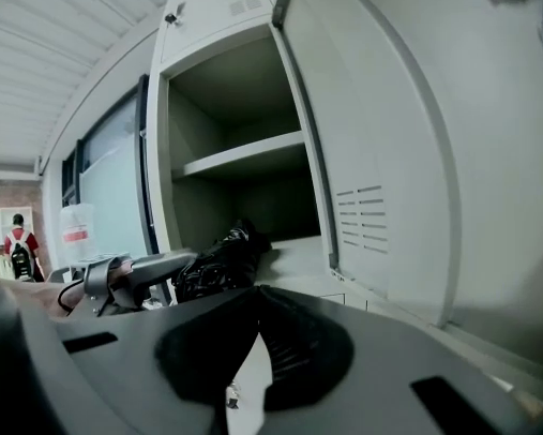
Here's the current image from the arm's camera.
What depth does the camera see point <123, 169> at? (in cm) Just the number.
122.3
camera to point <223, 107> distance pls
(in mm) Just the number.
414
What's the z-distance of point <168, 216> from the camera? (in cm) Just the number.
24.2
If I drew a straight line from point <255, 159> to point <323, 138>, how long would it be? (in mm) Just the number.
139
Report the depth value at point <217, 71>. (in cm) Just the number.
26.1
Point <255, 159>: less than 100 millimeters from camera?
No
